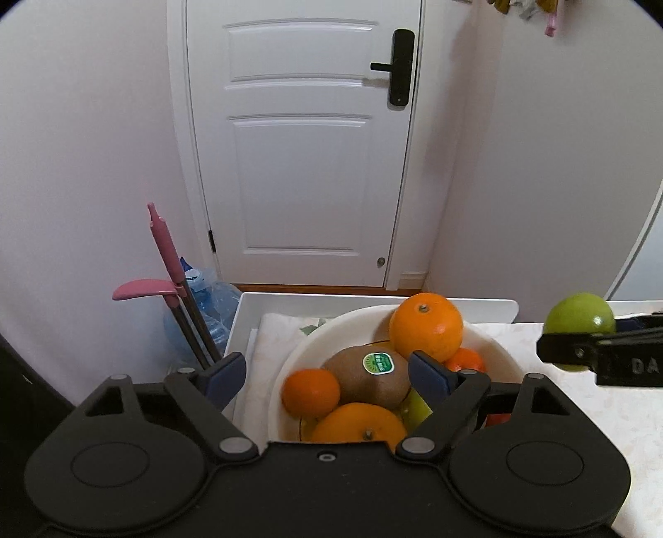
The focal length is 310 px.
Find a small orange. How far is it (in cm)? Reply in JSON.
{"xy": [309, 393], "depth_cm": 17.8}
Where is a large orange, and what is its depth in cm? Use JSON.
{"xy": [427, 322], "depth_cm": 20.8}
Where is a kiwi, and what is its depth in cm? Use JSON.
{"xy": [373, 378], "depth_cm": 19.8}
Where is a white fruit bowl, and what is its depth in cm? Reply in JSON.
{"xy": [364, 325], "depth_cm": 25.1}
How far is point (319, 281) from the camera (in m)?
1.403
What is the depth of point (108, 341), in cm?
62.5
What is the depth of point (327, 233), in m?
1.223
